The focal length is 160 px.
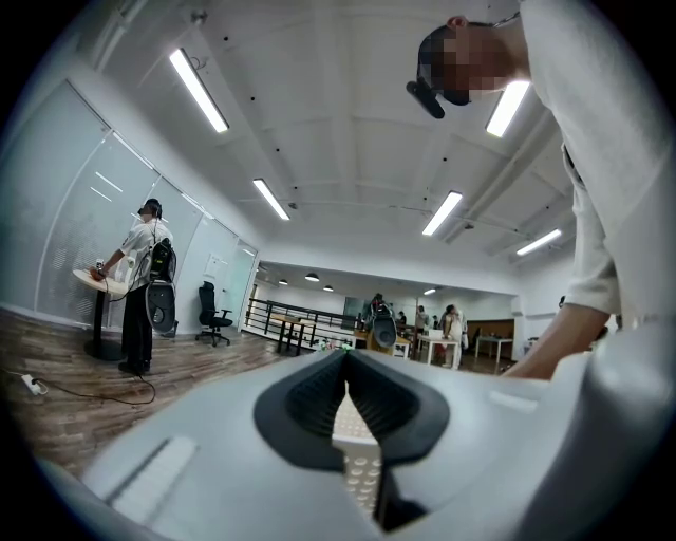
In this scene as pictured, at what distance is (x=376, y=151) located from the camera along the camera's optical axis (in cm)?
233.4

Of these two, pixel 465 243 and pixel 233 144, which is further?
pixel 465 243

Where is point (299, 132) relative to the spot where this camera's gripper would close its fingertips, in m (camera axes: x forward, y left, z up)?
(2.020, 0.706, 2.350)

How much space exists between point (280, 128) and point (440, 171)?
287.1 centimetres

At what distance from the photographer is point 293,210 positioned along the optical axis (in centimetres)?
399.3

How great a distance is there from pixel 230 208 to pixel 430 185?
418.0 centimetres

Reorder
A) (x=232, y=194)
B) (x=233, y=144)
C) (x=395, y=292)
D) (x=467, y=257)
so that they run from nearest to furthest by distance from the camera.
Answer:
(x=233, y=144) → (x=232, y=194) → (x=467, y=257) → (x=395, y=292)

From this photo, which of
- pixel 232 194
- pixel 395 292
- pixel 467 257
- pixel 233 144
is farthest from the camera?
pixel 395 292

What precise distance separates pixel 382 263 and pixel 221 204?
154.45 inches

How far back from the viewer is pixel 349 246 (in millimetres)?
4117

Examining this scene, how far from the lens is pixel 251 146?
2241 mm

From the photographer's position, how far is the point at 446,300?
483.6 cm

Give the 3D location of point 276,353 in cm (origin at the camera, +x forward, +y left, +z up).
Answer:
(282.8, 129.3, -166.8)

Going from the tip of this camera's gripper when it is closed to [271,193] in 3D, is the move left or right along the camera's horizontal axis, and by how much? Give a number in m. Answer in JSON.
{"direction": "left", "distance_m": 1.230}

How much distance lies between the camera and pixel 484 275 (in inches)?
140.04

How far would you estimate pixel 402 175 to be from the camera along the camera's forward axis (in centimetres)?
269.9

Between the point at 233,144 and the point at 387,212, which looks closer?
the point at 233,144

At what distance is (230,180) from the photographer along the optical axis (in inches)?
109.14

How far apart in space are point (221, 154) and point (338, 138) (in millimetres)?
2355

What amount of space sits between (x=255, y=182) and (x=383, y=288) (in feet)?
14.665

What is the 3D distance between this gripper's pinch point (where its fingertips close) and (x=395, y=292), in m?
5.233

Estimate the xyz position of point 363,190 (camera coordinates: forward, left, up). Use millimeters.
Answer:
(3253, -494, 1731)

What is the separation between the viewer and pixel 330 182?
3159mm

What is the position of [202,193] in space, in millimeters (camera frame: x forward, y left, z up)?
(2220, 2564, 1404)

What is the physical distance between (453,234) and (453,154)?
2129mm

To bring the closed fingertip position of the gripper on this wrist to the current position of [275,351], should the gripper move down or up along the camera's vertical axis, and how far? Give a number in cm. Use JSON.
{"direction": "down", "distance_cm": 163.9}
